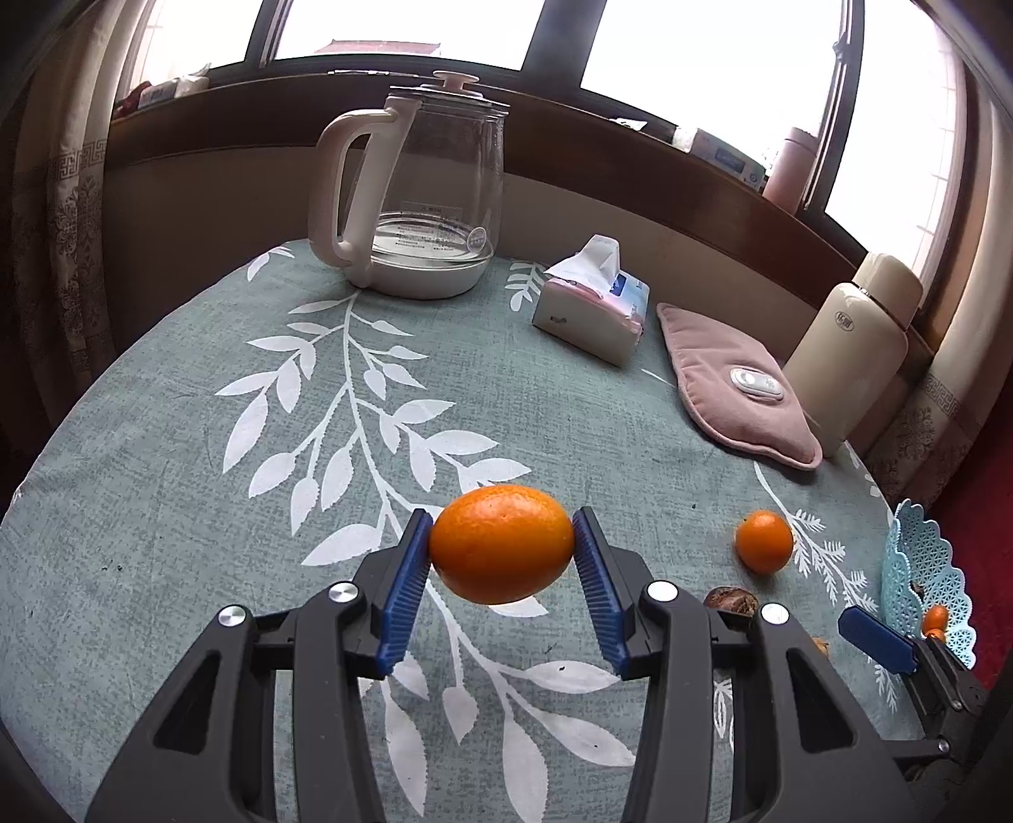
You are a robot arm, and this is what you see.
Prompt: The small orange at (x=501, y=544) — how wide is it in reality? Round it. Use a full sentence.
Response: The real width of the small orange at (x=501, y=544) is roughly 4 cm.

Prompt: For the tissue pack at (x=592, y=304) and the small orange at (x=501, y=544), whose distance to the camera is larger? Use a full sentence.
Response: Given the tissue pack at (x=592, y=304) and the small orange at (x=501, y=544), the farther one from the lens is the tissue pack.

